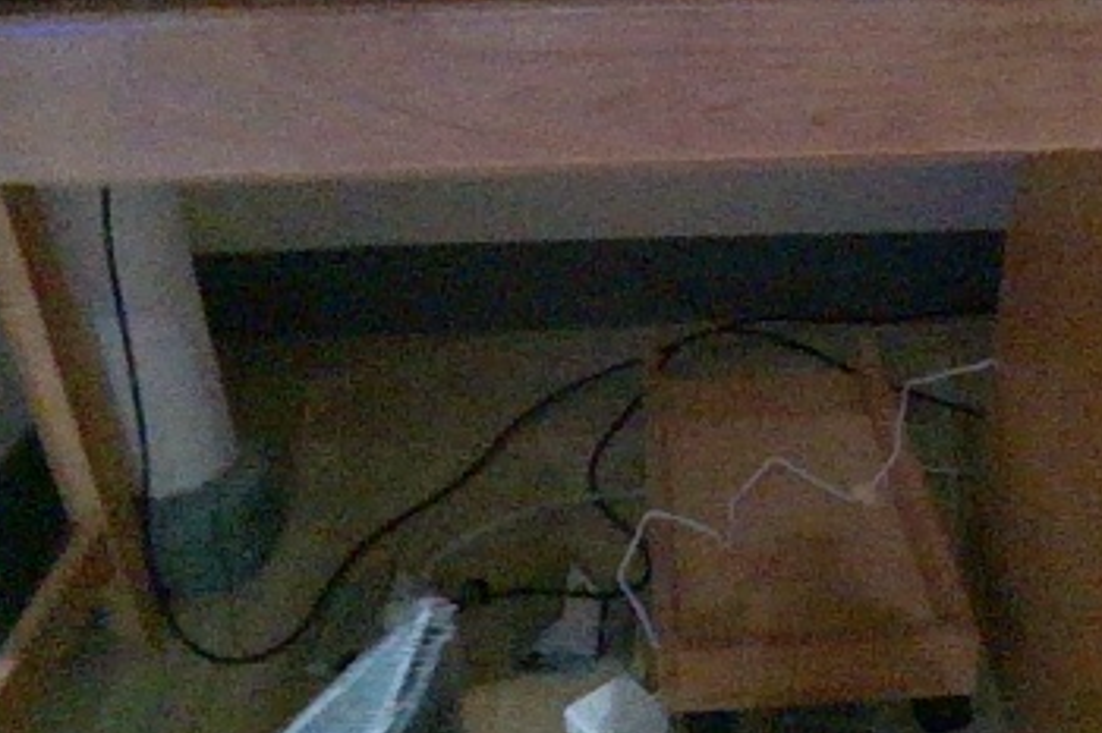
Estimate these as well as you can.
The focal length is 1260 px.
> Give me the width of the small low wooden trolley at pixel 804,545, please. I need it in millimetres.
286 mm
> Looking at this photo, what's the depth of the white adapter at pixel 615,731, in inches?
41.4 in
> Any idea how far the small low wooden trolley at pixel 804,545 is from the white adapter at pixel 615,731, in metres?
0.254 m
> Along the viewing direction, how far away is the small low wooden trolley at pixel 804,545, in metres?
1.182 m
